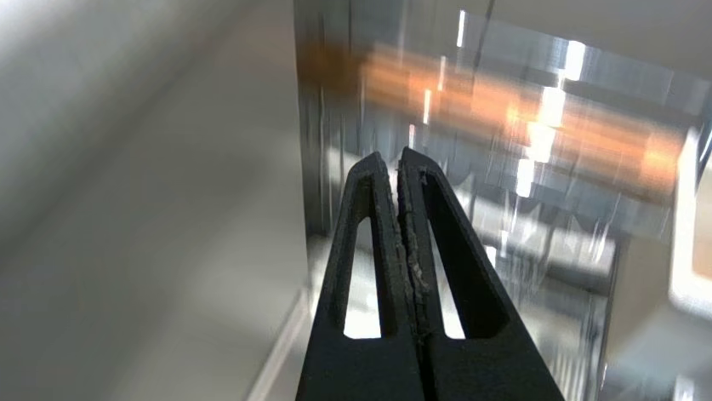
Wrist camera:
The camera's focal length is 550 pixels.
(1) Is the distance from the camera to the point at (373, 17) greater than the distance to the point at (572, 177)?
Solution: yes
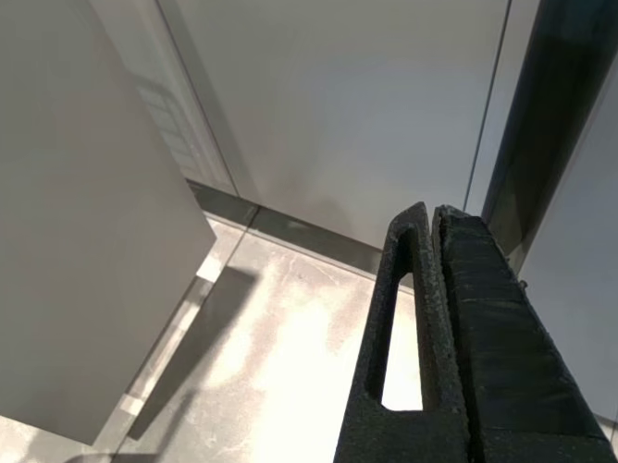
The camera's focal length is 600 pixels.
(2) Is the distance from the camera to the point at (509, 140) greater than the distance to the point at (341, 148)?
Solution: no
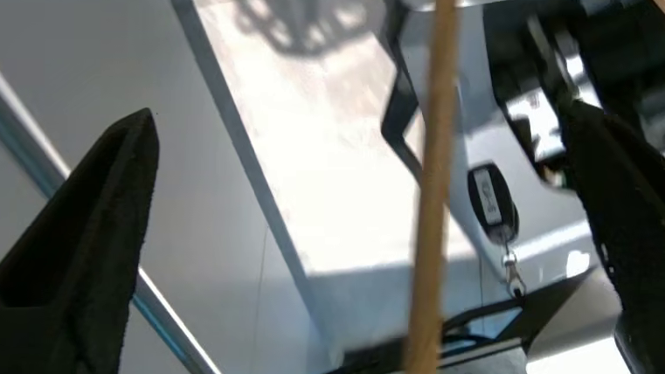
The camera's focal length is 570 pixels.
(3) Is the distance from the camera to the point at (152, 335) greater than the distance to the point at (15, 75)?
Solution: yes
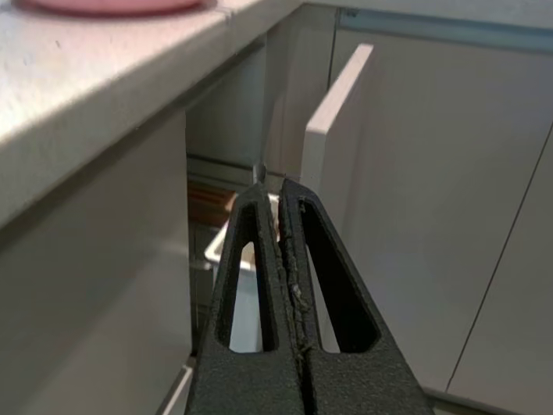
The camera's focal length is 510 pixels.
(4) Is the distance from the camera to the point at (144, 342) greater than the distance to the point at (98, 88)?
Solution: yes
